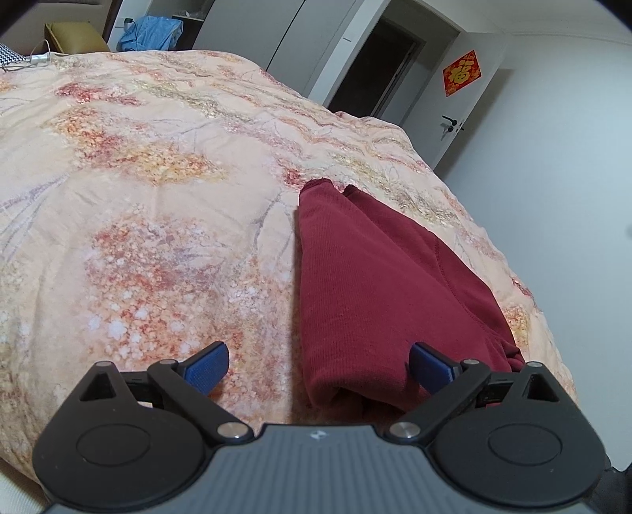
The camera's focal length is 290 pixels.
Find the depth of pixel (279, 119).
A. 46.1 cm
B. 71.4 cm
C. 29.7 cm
B
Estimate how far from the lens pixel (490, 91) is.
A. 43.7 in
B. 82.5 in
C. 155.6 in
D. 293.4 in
B
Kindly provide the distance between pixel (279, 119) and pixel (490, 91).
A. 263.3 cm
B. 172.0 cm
A
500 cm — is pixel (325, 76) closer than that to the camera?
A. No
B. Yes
B
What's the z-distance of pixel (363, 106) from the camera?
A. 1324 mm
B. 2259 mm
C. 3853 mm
C
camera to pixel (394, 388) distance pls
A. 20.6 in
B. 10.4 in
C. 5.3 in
C
